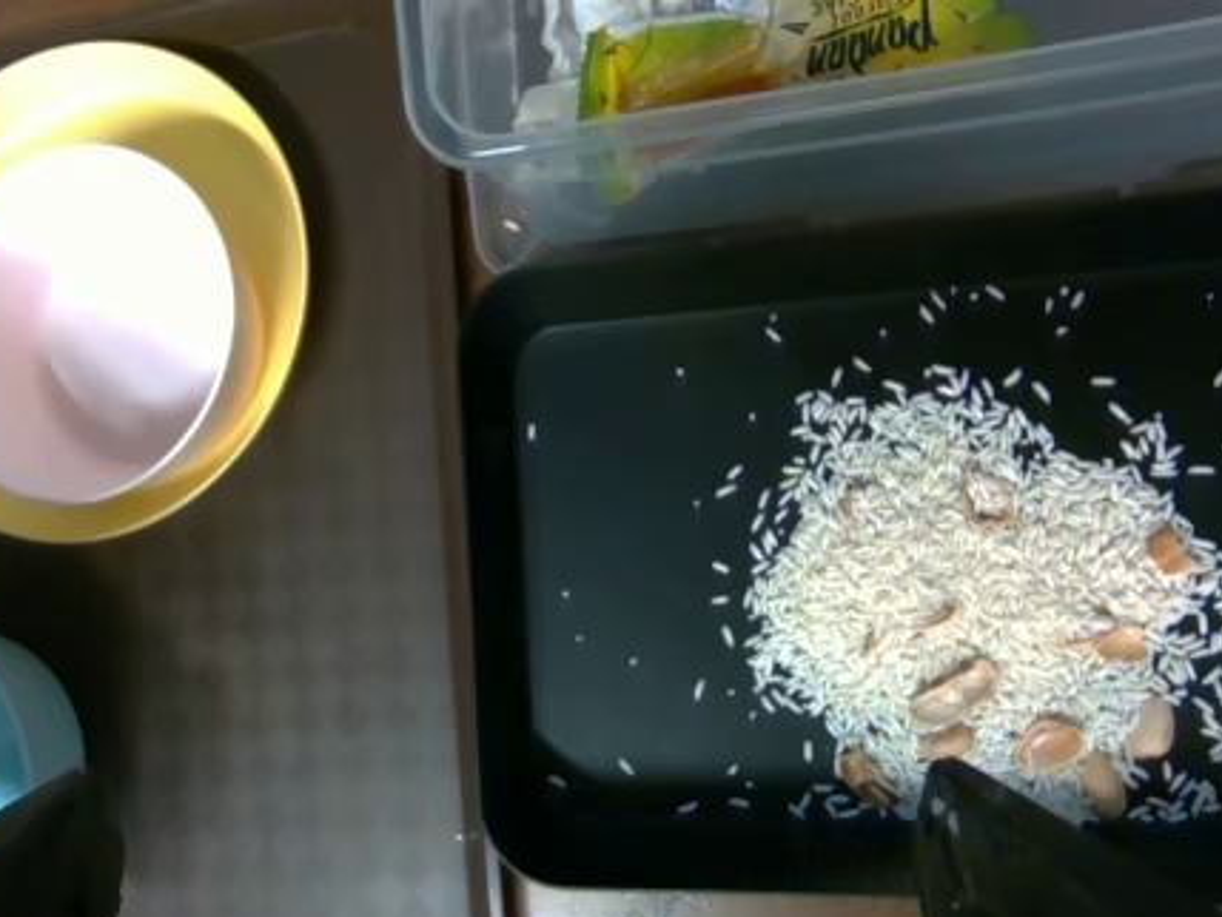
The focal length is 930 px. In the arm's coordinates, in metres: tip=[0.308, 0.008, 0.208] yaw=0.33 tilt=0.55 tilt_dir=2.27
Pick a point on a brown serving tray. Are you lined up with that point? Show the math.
Brown serving tray: pixel (252, 636)
Going straight down, the gripper lands at: (640, 667)
Offset right in the picture: about -0.139 m
Offset up in the picture: about 0.007 m
Picture right, in the arm's axes = (cos(yaw), sin(yaw)) = (cos(0.33), sin(0.33)) = (0.946, 0.324)
Picture up, in the arm's axes = (-sin(yaw), cos(yaw)) = (-0.324, 0.946)
Move = offset right * picture right + offset up * picture up = -0.139 * (0.946, 0.324) + 0.007 * (-0.324, 0.946) = (-0.134, -0.038) m
Target = tip + move = (0.308, 0.008) + (-0.134, -0.038) = (0.174, -0.030) m
Distance to move = sqrt((-0.134)^2 + (-0.038)^2) = 0.139 m
Lined up (within 0.02 m)? 0.139 >= 0.02, so no
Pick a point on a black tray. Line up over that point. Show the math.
Black tray: pixel (1220, 271)
Going straight down, the gripper lands at: (640, 667)
Offset right in the picture: about 0.171 m
Offset up in the picture: about 0.120 m
Picture right, in the arm's axes = (cos(yaw), sin(yaw)) = (cos(0.33), sin(0.33)) = (0.946, 0.324)
Picture up, in the arm's axes = (-sin(yaw), cos(yaw)) = (-0.324, 0.946)
Move = offset right * picture right + offset up * picture up = 0.171 * (0.946, 0.324) + 0.120 * (-0.324, 0.946) = (0.123, 0.169) m
Target = tip + move = (0.308, 0.008) + (0.123, 0.169) = (0.431, 0.177) m
Distance to move = sqrt(0.123^2 + 0.169^2) = 0.209 m
Lined up to begin with (within 0.02 m)? 0.209 >= 0.02, so no
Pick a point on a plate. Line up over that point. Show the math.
Plate: pixel (118, 95)
Going straight down, the gripper lands at: (640, 667)
Offset right in the picture: about -0.193 m
Offset up in the picture: about 0.209 m
Picture right, in the arm's axes = (cos(yaw), sin(yaw)) = (cos(0.33), sin(0.33)) = (0.946, 0.324)
Picture up, in the arm's axes = (-sin(yaw), cos(yaw)) = (-0.324, 0.946)
Move = offset right * picture right + offset up * picture up = -0.193 * (0.946, 0.324) + 0.209 * (-0.324, 0.946) = (-0.250, 0.135) m
Target = tip + move = (0.308, 0.008) + (-0.250, 0.135) = (0.058, 0.143) m
Distance to move = sqrt((-0.250)^2 + 0.135^2) = 0.284 m
Lined up to begin with (within 0.02 m)? 0.284 >= 0.02, so no
